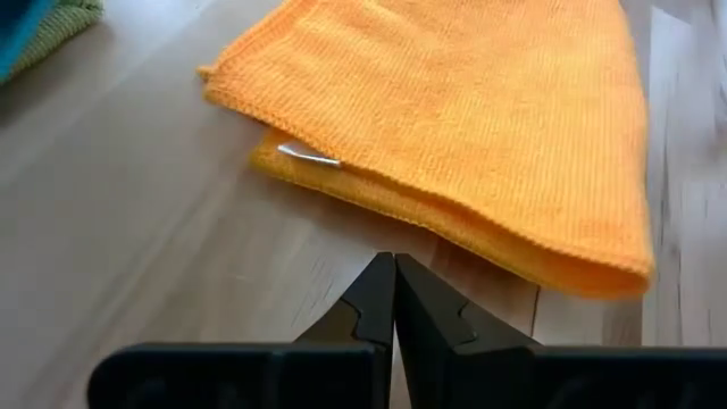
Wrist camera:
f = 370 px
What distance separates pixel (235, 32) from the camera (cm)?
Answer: 16.0
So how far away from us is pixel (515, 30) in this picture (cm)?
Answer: 19.0
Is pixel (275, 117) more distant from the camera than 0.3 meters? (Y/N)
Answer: N.
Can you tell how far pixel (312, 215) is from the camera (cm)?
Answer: 13.1
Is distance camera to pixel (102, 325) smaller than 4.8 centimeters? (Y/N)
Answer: N.
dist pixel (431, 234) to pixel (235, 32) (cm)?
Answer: 12.1
